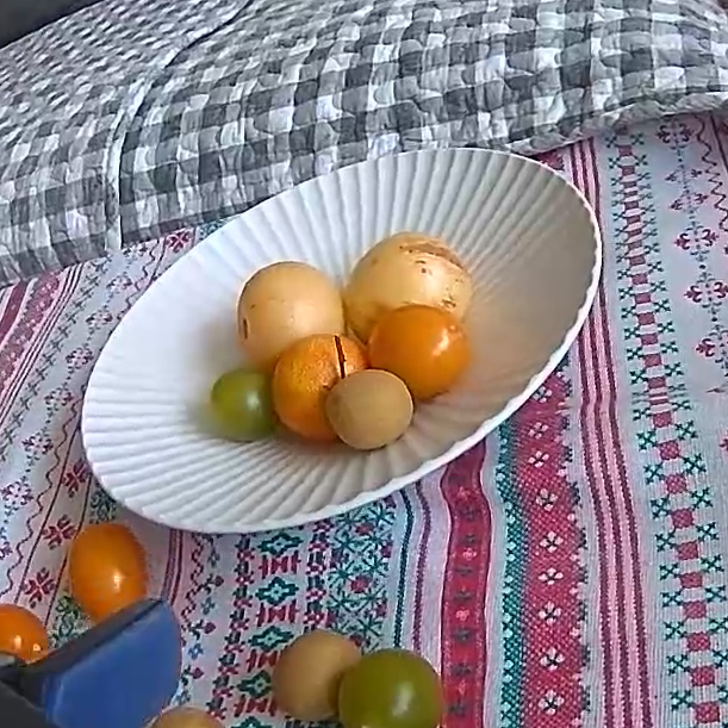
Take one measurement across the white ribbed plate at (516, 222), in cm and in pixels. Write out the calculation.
True size ≈ 20.6 cm
Opposite edges: (90, 465), (591, 215)
Size in pixels = sqrt((591 - 90)^2 + (465 - 215)^2) = 560 px
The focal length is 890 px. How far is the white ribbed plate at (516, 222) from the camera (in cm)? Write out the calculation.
Distance = focal length * true size / size in pixels = 890 * 20.6 / 560 = 32.7 cm
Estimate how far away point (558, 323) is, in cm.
28.9
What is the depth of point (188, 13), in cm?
69.1
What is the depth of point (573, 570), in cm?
26.3
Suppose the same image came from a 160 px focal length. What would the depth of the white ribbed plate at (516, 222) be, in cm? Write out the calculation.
Distance = focal length * true size / size in pixels = 160 * 20.6 / 560 = 5.9 cm
